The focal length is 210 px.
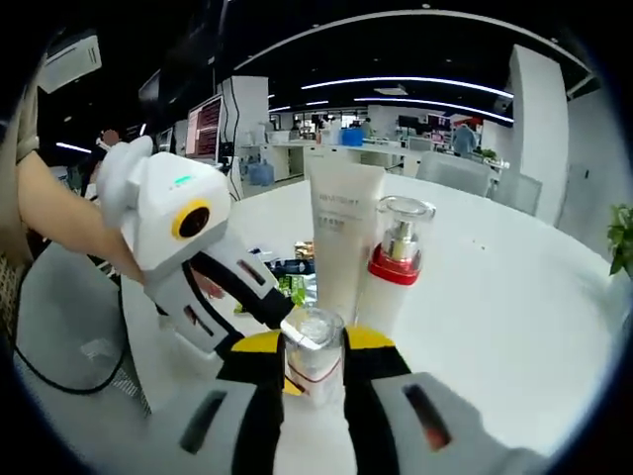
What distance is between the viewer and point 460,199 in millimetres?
672

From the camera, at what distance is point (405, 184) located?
2.690 feet

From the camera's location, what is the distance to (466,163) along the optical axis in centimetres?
86.1

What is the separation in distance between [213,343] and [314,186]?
134mm

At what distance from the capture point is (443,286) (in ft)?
0.909

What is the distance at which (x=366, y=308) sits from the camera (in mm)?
153

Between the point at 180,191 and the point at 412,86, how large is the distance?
19.274 feet

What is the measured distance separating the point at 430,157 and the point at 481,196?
379 millimetres

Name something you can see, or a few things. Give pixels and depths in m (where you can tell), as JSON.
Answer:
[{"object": "lit monitor", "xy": [210, 129], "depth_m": 0.555}, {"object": "big white worktop", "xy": [515, 287]}]

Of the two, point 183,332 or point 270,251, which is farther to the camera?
point 270,251

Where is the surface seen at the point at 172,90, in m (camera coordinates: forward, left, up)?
(0.513, 0.552, 0.572)

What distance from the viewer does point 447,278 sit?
0.955 ft

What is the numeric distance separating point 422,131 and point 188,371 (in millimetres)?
5064

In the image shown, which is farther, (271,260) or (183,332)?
(271,260)

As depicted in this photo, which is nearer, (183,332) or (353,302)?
(183,332)

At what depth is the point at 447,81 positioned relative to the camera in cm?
280.5

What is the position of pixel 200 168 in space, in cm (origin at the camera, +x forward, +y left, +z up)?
(9.8, 6.3, 3.8)

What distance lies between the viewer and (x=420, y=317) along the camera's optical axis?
23.2 centimetres
